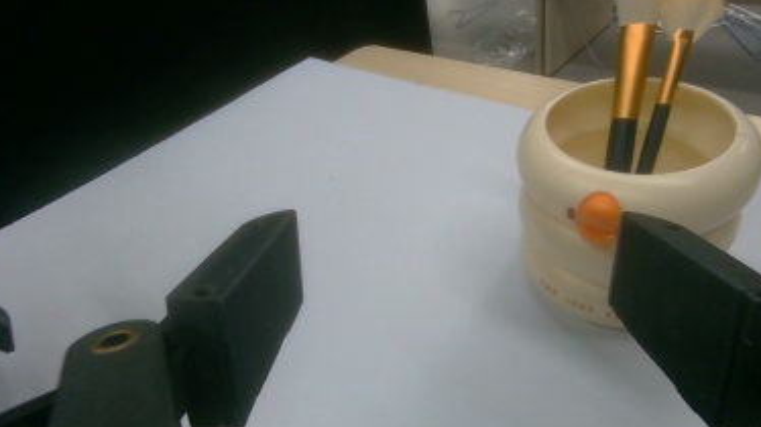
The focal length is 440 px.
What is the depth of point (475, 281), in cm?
27.0
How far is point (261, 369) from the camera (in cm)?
7.7
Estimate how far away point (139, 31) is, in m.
0.809
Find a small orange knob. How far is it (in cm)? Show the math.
Pixel: (599, 216)
Endpoints: (583, 234), (618, 203)
Apparent size = √((618 - 583)² + (234 - 203)²) = 47 px
True size ≈ 1.8 cm
Distance from the camera = focal length × true size / apparent size = 440 × 1.8 / 47 = 16.9 cm
